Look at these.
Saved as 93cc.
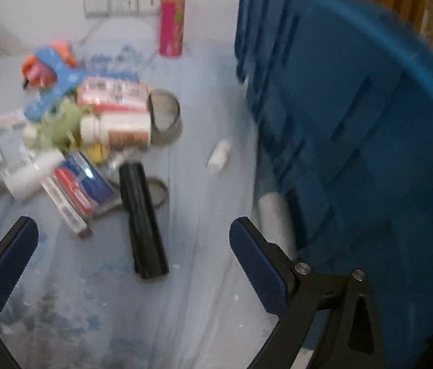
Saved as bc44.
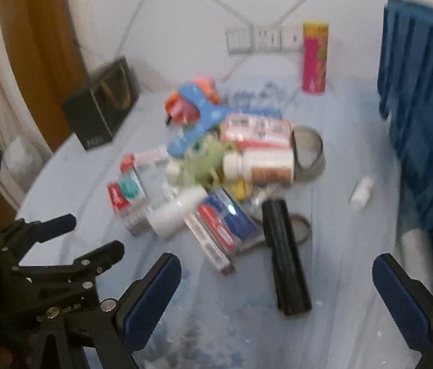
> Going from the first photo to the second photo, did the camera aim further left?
yes
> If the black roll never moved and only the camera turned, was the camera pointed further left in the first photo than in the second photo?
no
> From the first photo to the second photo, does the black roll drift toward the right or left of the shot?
right
